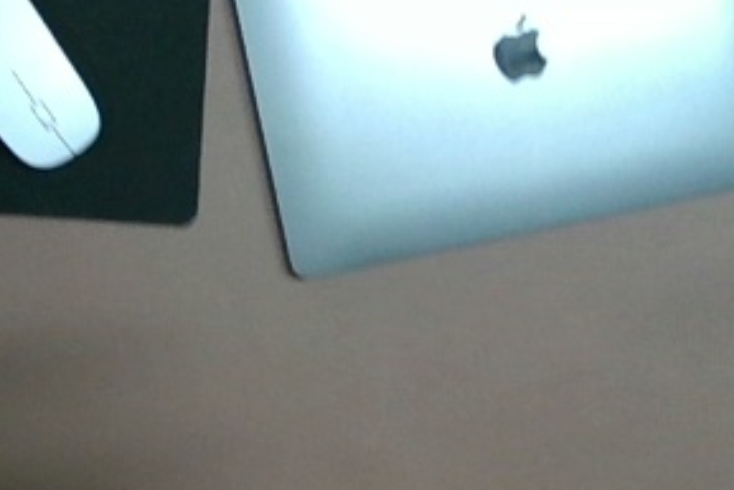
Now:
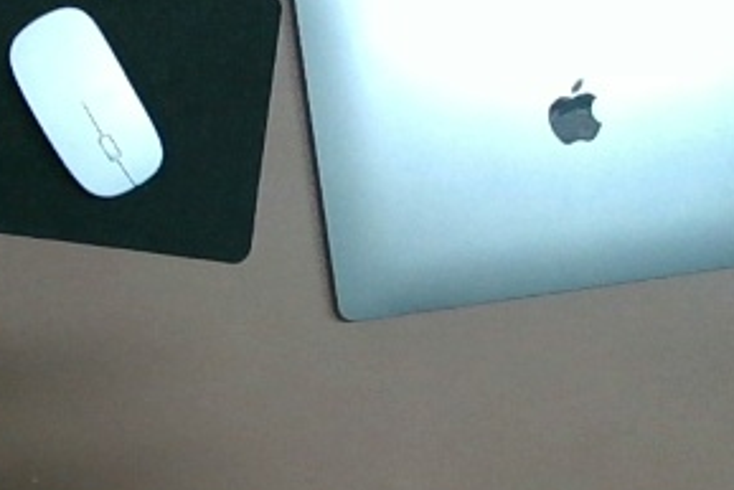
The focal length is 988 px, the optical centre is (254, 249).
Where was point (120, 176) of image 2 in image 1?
[58, 145]
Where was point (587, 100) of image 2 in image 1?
[532, 36]
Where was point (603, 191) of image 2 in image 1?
[554, 128]
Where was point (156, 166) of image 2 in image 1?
[94, 132]
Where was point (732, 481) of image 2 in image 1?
[702, 414]
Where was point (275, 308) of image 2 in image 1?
[227, 270]
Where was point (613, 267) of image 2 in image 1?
[569, 206]
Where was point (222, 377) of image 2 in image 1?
[178, 344]
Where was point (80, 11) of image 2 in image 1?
out of view
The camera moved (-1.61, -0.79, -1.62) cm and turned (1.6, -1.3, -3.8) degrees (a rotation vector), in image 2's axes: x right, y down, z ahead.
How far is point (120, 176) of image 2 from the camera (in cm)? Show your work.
Match in image 1: (58, 145)
Lens distortion: small
Without the rotation = (58, 145) rotated by (-1.6, 1.3, 3.8) degrees = (88, 161)
Disparity in x = 88 − 120 = -32 px
Pixels from centre = 88 − 254 = -166 px
Depth = (focal length × move right − pixels from centre × move ahead) ÷ disparity = (988 × (-1.61) − (-166) × (-1.62)) ÷ (-32) = (-1590.68 − 268.92) ÷ (-32) = -1859.6 ÷ (-32) = 58.1 cm
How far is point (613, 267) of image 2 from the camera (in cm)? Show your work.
Match in image 1: (569, 206)
Lens distortion: small
Without the rotation = (569, 206) rotated by (-1.6, 1.3, 3.8) degrees = (595, 255)
Disparity in x = 595 − 613 = -18 px
Pixels from centre = 595 − 254 = 341 px
Depth = (focal length × move right − pixels from centre × move ahead) ÷ disparity = (988 × (-1.61) − 341 × (-1.62)) ÷ (-18) = (-1590.68 − (-552.42)) ÷ (-18) = -1038.26 ÷ (-18) = 57.7 cm
